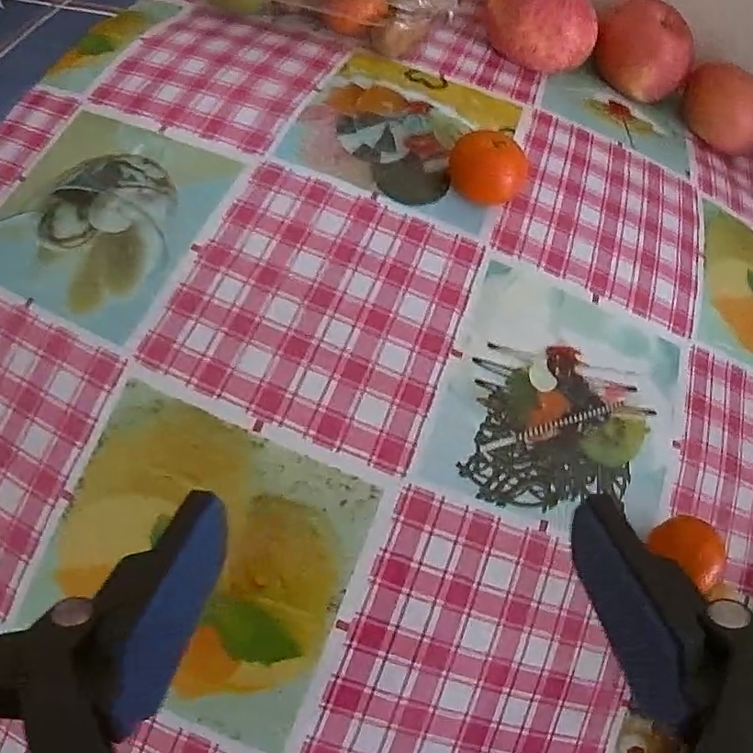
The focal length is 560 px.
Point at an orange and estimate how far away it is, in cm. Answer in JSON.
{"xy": [488, 162], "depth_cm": 25.7}
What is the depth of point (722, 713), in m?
0.048
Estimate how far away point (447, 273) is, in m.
0.261
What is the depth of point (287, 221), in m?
0.258
